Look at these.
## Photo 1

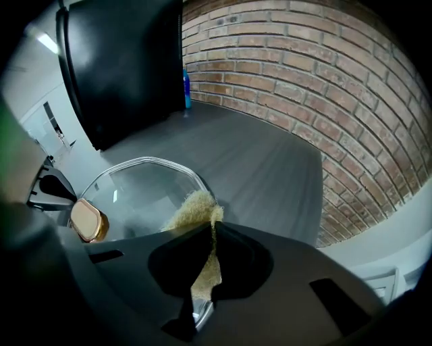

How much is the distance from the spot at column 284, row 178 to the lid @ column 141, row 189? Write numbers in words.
Twenty-seven centimetres.
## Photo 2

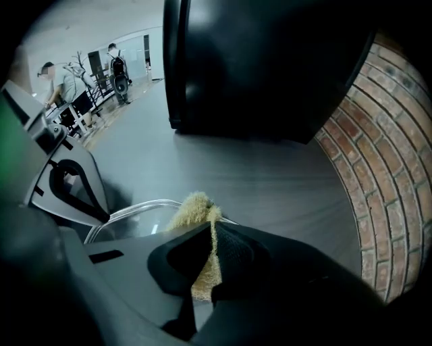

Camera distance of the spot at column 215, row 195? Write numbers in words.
Sixteen centimetres.
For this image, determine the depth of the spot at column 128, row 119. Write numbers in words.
Twenty-three centimetres.
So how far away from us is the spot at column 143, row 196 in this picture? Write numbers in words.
Thirteen centimetres.
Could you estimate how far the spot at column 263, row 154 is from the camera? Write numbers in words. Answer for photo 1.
Twenty-three centimetres.
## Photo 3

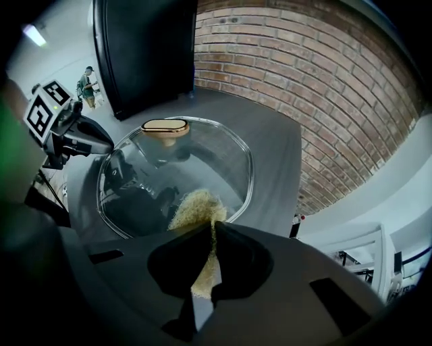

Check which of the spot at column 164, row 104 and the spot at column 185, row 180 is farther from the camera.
The spot at column 164, row 104.
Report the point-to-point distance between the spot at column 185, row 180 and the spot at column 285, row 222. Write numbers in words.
Seventeen centimetres.
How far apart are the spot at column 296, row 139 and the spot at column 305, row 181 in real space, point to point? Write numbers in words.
Forty-seven centimetres.
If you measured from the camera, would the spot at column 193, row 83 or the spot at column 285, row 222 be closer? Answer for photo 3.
The spot at column 285, row 222.
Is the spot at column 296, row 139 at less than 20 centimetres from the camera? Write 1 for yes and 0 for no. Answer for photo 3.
0
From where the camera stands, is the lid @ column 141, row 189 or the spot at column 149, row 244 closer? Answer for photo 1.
The spot at column 149, row 244.
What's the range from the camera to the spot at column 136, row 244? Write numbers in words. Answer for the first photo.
Four centimetres.
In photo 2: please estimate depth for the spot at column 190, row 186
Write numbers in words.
Sixteen centimetres.
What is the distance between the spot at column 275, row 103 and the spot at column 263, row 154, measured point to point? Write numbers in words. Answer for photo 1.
Twenty-seven centimetres.
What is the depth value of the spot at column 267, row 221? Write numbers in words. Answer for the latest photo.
Thirteen centimetres.
